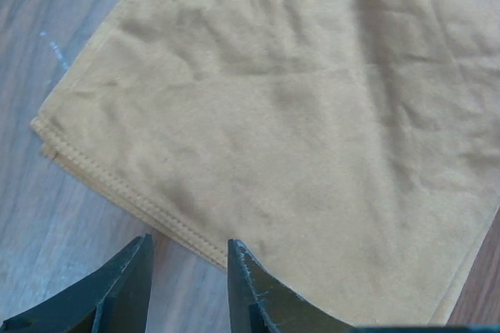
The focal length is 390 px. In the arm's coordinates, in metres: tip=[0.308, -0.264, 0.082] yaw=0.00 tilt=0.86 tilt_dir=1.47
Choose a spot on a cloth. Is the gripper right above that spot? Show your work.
Cloth: pixel (308, 99)
Where the gripper would land: (179, 228)
Offset right in the picture: about 0.074 m
Offset up in the picture: about 0.073 m
Picture right, in the arm's axes = (cos(yaw), sin(yaw)) = (cos(0.00), sin(0.00)) = (1.000, 0.000)
Picture up, in the arm's axes = (-sin(yaw), cos(yaw)) = (0.000, 1.000)
Move = offset right * picture right + offset up * picture up = 0.074 * (1.000, 0.000) + 0.073 * (0.000, 1.000) = (0.074, 0.073) m
Target = tip + move = (0.308, -0.264) + (0.074, 0.073) = (0.382, -0.191) m
Length of the move = sqrt(0.074^2 + 0.073^2) = 0.104 m
Lined up (within 0.02 m)? 0.104 >= 0.02, so no
